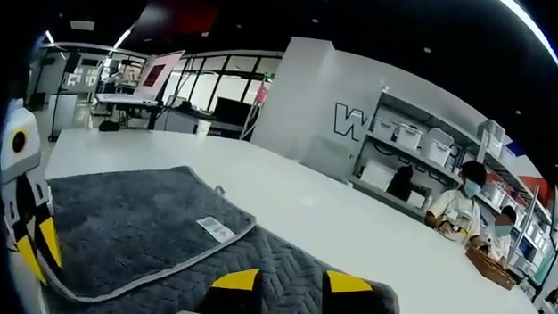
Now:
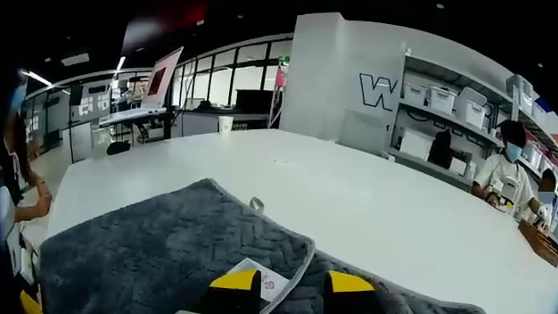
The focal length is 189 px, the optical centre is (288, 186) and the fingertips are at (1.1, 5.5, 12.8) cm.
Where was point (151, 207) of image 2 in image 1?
[142, 176]
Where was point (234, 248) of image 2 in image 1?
[201, 209]
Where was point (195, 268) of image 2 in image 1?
[174, 214]
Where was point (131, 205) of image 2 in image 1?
[125, 171]
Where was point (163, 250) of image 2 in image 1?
[150, 201]
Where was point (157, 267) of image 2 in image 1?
[146, 210]
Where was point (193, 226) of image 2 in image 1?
[173, 192]
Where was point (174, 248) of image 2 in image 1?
[158, 201]
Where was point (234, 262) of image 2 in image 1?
[200, 217]
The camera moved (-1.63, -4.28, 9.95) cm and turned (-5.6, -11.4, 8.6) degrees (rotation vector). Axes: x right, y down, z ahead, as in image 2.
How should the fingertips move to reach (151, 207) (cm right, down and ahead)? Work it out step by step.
Same point in image 1: (142, 176)
Lens distortion: too large to triangulate
Depth: about 22.2 cm
Right of the camera: about -20.0 cm
Down from the camera: about 3.0 cm
From the fingertips = (right, down, depth) - fingertips = (-20.0, 3.0, 22.2) - (1.1, 5.5, 12.8) = (-21.1, -2.5, 9.4) cm
Would closing now pinch that exact spot? no
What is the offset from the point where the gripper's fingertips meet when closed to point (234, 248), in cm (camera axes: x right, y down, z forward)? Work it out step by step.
Same point in image 1: (201, 209)
Lens distortion: small
Corrected for the turn = (201, 209) rotated by (5.6, 11.4, -8.6) degrees = (246, 199)
Disparity in y = 199 - 248 = -49 px
Pixels from centre = 199 - 186 = 13 px
Depth = (focal length * move down - pixels from centre * move ahead) / disparity = (189 * (-4.28) - 13 * 9.95) / (-49) = (-808.92 - 129.35) / (-49) = -938.27 / (-49) = 19.1 cm
Right of the camera: about -5.8 cm
Down from the camera: about 6.7 cm
From the fingertips = (right, down, depth) - fingertips = (-5.8, 6.7, 19.1) - (1.1, 5.5, 12.8) = (-6.9, 1.2, 6.3) cm
Would closing now pinch that exact spot? no
